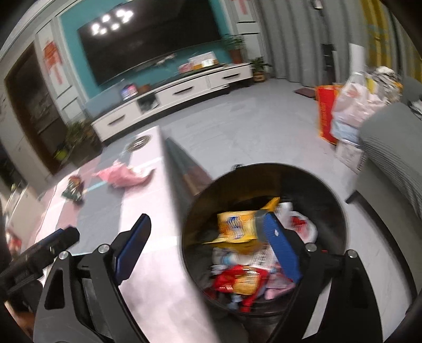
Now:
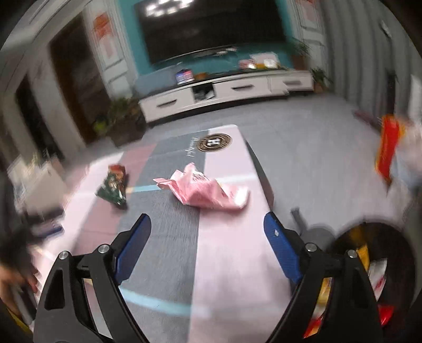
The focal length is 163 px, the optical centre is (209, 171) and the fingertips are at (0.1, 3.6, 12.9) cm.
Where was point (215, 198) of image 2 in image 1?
[125, 175]
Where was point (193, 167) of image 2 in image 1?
[118, 162]
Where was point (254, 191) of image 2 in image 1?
[158, 168]
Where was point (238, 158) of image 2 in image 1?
[152, 149]
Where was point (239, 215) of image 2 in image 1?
[146, 185]
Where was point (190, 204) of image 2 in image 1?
[117, 186]
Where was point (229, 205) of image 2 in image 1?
[136, 179]
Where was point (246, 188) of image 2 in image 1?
[152, 167]
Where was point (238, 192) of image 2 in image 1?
[145, 170]
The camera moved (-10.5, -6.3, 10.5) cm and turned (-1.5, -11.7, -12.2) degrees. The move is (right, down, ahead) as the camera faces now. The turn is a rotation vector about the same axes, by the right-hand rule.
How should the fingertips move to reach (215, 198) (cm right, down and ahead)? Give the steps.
In image 1: (125, 175)
Lens distortion: too large to triangulate
Estimated depth: about 20.7 cm
Right of the camera = (x - centre x) * depth / focal length = (215 - 209) * 20.7 / 163 = 0.8 cm
Down from the camera = (y - centre y) * depth / focal length = (198 - 171) * 20.7 / 163 = 3.4 cm
From the fingertips = (right, down, depth) - fingertips = (0.8, 3.4, 20.7) - (0.1, 3.6, 12.9) = (0.7, -0.2, 7.8) cm
Would closing now pinch that exact spot? no
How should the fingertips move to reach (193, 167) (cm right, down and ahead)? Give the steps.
In image 1: (118, 162)
Lens distortion: too large to triangulate
Estimated depth: about 26.3 cm
Right of the camera: about -2.5 cm
Down from the camera: about -0.8 cm
From the fingertips = (right, down, depth) - fingertips = (-2.5, -0.8, 26.3) - (0.1, 3.6, 12.9) = (-2.6, -4.4, 13.4) cm
Would closing now pinch that exact spot? no
